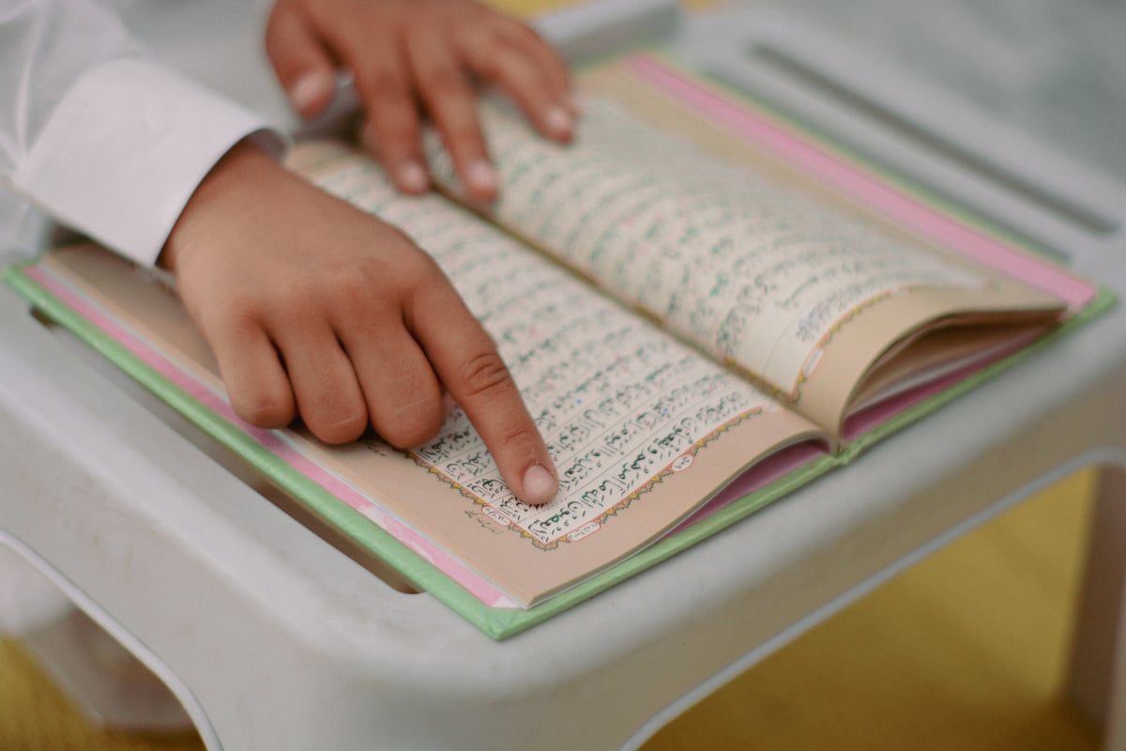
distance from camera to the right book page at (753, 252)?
Estimated at 55.8 cm.
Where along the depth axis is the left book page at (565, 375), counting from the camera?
Around 53.0 cm.
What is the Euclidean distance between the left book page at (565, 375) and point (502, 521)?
About 6.2 cm apart.
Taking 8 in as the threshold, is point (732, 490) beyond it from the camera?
yes
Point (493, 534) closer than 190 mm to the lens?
no
